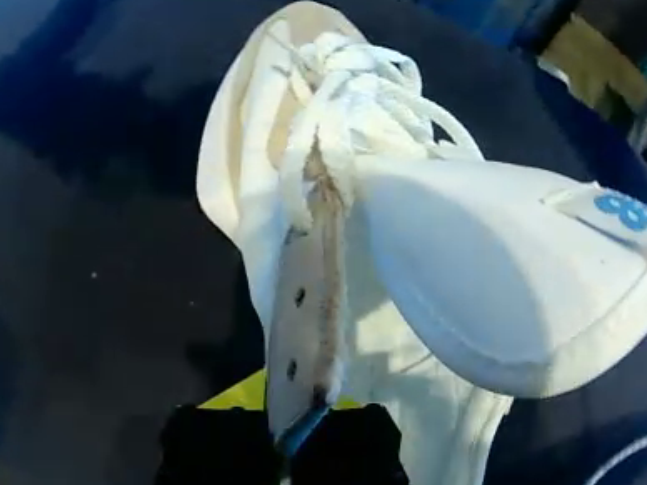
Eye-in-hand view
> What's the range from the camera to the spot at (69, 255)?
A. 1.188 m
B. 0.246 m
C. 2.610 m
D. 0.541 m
B
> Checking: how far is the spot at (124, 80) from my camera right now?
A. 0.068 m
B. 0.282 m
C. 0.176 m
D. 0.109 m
B
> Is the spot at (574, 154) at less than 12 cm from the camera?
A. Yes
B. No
B
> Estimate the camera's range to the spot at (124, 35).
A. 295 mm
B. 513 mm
A
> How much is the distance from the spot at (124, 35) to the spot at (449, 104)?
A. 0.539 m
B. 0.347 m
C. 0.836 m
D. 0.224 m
B
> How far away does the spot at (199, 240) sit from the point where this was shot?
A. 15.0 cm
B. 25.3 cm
B
